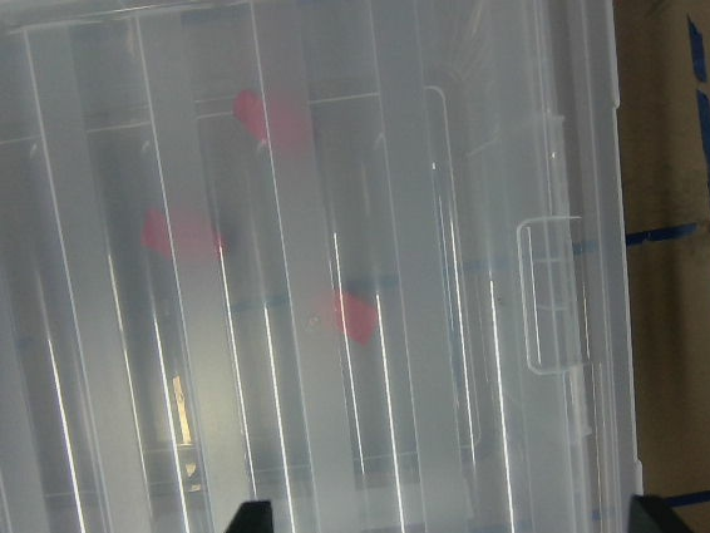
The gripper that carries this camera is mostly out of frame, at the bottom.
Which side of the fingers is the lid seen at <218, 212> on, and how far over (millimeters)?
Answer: 130 mm to the left
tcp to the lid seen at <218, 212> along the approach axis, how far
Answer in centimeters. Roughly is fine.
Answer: 22 cm
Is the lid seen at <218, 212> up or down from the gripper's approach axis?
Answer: up
